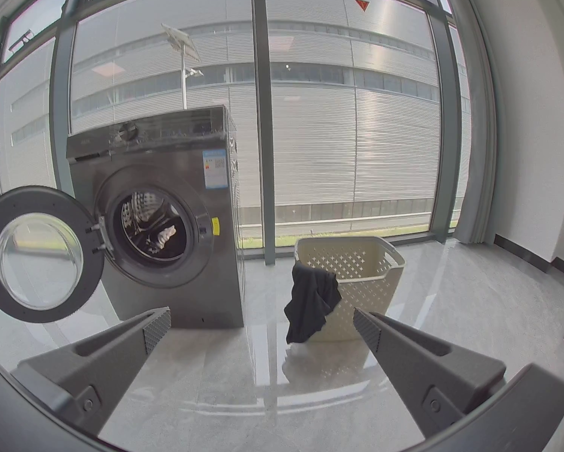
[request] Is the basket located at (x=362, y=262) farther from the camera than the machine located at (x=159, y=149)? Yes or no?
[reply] yes
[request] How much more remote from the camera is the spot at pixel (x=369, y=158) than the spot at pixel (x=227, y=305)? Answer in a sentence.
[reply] I'd say 544 millimeters.
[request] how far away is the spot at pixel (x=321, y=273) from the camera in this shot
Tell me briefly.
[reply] About 571 millimeters from the camera.
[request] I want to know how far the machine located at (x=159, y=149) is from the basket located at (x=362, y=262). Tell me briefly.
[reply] Around 887 millimeters.
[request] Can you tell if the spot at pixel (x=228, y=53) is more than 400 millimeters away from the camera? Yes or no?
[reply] yes
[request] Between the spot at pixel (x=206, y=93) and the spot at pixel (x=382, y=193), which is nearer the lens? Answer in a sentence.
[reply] The spot at pixel (x=206, y=93) is closer to the camera.
